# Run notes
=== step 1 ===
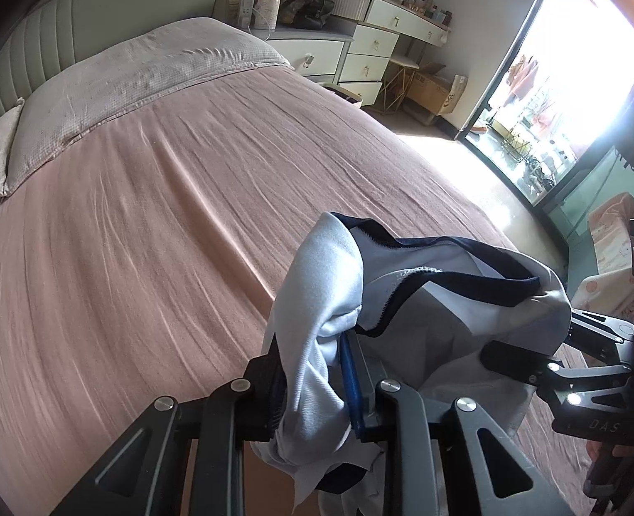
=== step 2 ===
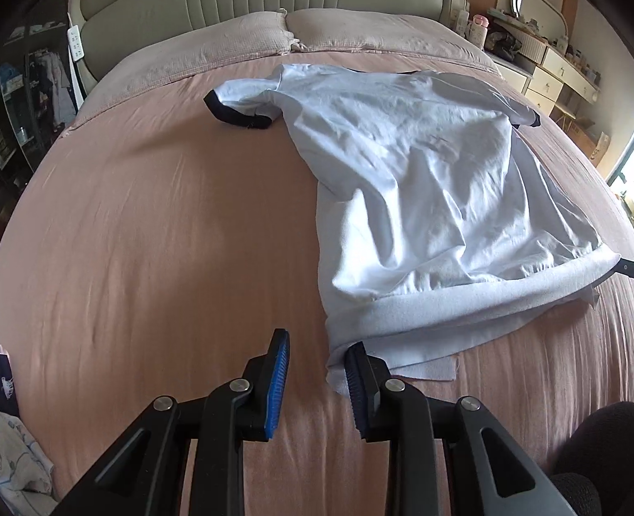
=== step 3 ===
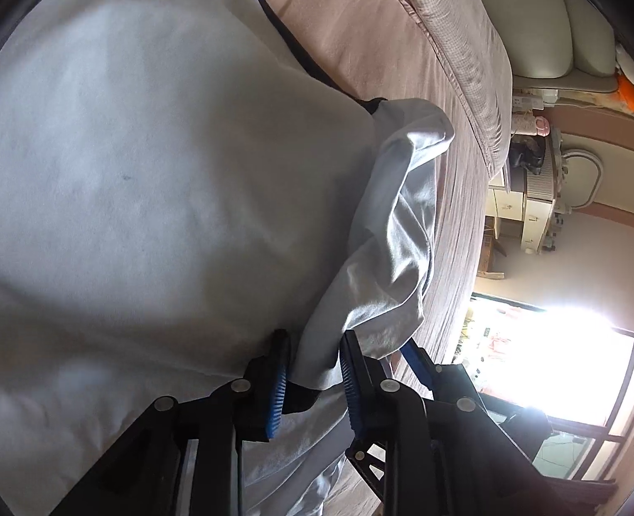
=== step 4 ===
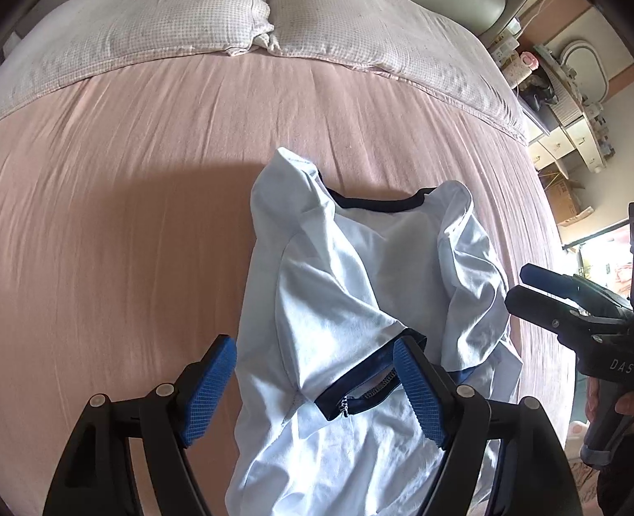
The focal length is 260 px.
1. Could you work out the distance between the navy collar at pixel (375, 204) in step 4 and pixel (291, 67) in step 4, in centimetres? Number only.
21.5
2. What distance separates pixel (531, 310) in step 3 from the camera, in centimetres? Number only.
139.4
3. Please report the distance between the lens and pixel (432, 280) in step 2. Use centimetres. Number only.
14.3
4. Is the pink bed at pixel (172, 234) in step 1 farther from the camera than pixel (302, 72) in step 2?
No.
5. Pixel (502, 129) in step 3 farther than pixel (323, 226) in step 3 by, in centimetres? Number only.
28.1
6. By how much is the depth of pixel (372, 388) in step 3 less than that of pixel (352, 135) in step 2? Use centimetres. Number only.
13.6
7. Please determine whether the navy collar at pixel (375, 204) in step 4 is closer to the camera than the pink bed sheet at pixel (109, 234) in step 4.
No.
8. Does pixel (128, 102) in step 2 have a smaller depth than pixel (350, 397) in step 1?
No.
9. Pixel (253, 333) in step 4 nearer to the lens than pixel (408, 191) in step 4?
Yes.
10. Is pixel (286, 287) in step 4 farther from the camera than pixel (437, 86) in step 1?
No.
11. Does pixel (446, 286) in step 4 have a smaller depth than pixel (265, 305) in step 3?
No.
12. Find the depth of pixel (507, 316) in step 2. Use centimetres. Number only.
15.2
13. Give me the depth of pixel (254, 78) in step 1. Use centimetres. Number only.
39.9
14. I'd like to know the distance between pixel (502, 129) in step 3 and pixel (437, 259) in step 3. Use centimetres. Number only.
39.5
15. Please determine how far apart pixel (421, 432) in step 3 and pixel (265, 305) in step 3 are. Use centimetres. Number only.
7.5
